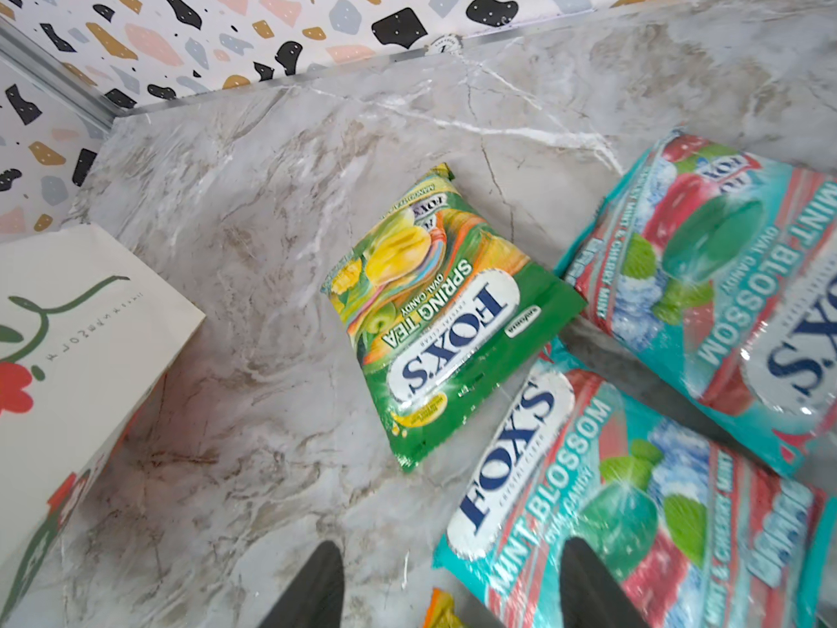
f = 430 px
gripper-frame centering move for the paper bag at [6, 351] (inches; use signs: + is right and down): -8.7, 1.0
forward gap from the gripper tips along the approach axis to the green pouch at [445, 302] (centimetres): 18.8
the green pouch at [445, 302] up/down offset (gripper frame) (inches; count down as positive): 1.2
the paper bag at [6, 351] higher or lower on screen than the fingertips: higher
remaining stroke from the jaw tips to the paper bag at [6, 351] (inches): 5.0
